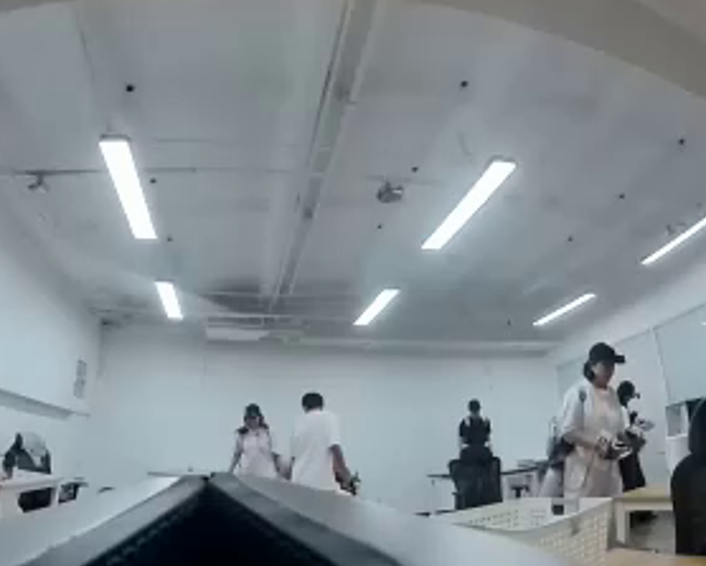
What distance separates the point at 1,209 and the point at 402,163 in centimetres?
398.4

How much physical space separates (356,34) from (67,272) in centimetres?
441.6

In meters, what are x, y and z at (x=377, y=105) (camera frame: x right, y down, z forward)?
(0.249, -1.418, 3.068)

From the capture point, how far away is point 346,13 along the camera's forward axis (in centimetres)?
206.6

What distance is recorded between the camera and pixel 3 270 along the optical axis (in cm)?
270.6

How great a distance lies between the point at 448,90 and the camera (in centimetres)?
305.3

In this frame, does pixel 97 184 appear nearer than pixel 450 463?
Yes

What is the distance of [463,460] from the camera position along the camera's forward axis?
3619 mm

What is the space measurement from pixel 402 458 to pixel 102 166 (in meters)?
5.752

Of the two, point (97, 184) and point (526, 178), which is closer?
point (97, 184)

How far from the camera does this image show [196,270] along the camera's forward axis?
15.290ft

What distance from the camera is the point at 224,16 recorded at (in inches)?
77.66

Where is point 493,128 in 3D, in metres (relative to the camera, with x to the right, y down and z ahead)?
(1.324, -1.365, 3.516)

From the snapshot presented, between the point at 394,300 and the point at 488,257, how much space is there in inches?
64.82

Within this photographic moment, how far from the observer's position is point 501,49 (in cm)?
276.9

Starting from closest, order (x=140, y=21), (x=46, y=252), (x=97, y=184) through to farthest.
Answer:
(x=140, y=21) → (x=97, y=184) → (x=46, y=252)

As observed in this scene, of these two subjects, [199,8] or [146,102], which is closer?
[199,8]

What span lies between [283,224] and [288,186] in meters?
0.620

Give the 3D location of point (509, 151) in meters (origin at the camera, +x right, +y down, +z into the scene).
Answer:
(1.570, -1.257, 3.834)

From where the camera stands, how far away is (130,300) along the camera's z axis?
5.142 meters

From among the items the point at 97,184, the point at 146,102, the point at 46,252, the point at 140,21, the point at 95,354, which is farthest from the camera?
the point at 95,354

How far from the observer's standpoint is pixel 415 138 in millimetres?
3480

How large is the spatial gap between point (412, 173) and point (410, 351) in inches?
140.36
